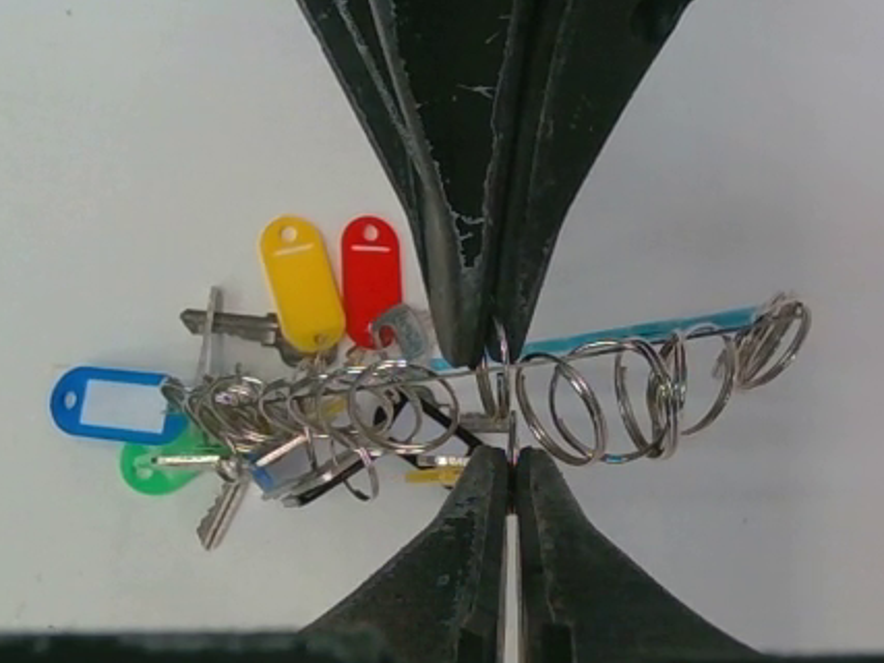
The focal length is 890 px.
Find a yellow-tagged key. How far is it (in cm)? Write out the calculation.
Pixel: (290, 247)
Opposite edges: (282, 219), (321, 350)
Apparent size = sqrt((321 - 282)**2 + (350 - 219)**2) = 137 px
True size ~ 4.9 cm
Distance from the camera = focal length * true size / apparent size = 890 * 4.9 / 137 = 31.8 cm
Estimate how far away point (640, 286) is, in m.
0.37
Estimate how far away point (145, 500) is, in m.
0.29
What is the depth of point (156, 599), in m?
0.29
